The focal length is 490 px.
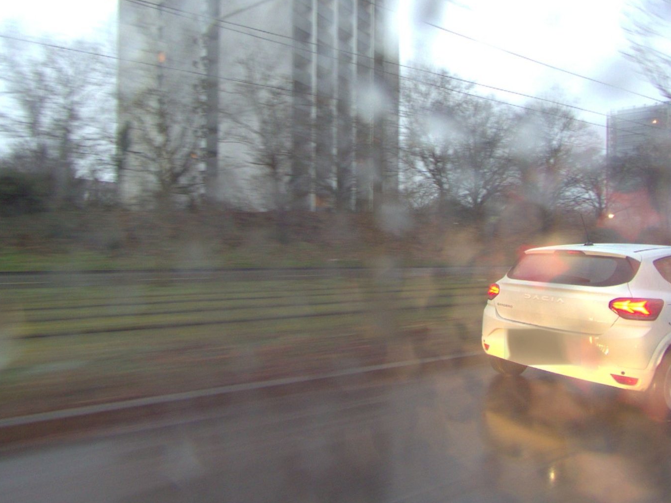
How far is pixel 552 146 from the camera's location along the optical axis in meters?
25.4

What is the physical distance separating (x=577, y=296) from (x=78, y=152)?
29.4 m

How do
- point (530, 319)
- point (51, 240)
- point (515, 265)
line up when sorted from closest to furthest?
point (530, 319), point (515, 265), point (51, 240)

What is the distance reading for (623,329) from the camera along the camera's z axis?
13.4ft

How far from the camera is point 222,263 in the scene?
2375cm

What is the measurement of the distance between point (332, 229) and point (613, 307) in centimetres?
2903

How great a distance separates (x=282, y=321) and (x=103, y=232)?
741 inches

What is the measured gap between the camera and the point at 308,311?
9062 millimetres

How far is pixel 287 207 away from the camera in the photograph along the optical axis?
33.8 metres

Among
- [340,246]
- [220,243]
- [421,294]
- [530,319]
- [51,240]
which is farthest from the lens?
[340,246]

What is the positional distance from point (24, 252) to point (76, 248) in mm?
2198

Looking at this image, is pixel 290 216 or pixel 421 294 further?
pixel 290 216

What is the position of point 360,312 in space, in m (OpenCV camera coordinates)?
(0.46, 1.11, 9.29)

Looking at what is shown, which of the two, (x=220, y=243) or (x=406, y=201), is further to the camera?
(x=220, y=243)

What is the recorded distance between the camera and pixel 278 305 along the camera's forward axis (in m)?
9.98

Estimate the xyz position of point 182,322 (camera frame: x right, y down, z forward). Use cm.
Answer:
(-247, 110, 765)

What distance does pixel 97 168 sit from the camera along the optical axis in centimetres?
3201

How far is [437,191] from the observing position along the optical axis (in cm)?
3669

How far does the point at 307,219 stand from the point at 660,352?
1149 inches

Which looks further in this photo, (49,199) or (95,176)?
(95,176)

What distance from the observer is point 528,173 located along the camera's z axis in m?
42.7

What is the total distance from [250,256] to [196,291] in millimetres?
14314

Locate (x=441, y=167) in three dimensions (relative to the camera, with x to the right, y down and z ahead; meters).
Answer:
(7.68, -5.91, 36.44)
